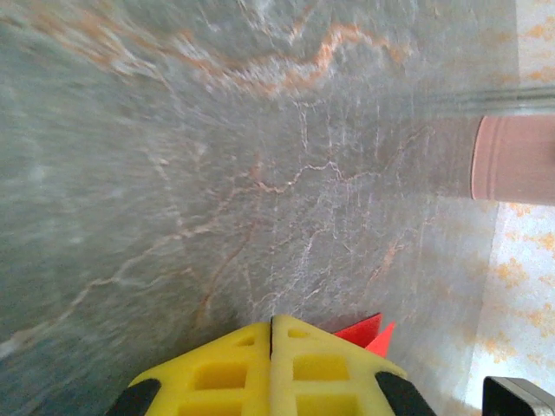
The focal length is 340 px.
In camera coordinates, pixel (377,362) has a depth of 0.066 meters.
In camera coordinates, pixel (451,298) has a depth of 0.351 meters.
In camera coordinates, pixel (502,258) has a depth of 0.666 meters.
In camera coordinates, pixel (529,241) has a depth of 0.642 meters.
